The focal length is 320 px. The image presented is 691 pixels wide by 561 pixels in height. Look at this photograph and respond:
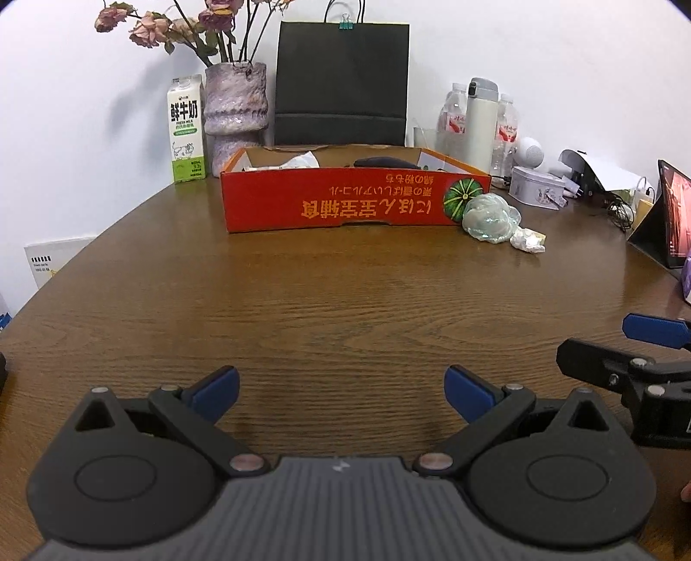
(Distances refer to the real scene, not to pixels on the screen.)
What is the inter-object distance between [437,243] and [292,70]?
439mm

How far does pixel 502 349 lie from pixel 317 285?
150 millimetres

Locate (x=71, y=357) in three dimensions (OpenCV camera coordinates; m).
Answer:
(-0.198, 0.050, 0.169)

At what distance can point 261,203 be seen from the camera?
33.1cm

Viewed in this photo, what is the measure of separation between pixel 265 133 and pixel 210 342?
55.4 centimetres

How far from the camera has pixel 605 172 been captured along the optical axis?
22.95 inches

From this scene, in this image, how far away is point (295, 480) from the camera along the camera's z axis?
0.054m

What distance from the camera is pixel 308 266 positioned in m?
0.285

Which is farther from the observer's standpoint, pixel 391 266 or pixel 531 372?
pixel 391 266

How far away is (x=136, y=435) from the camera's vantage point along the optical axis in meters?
0.059

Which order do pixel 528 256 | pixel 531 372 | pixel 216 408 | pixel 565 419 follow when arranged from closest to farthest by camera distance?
pixel 565 419 → pixel 216 408 → pixel 531 372 → pixel 528 256

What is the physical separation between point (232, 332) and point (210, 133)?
50.7 centimetres

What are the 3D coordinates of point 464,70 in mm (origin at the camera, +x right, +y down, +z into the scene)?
(281, -508, 583)

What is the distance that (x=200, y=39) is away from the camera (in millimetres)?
429

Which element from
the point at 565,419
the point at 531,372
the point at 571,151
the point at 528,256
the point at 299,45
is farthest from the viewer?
the point at 571,151

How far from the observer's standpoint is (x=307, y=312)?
0.229 meters

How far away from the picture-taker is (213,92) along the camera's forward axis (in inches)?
19.52

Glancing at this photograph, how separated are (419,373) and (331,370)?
0.172 feet

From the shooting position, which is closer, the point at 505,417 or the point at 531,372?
the point at 505,417

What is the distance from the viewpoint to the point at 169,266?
0.282m

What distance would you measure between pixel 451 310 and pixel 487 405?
0.145m

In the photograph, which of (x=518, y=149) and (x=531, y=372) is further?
(x=518, y=149)

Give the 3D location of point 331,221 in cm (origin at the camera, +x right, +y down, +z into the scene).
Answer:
(-1.3, -7.7, 36.0)
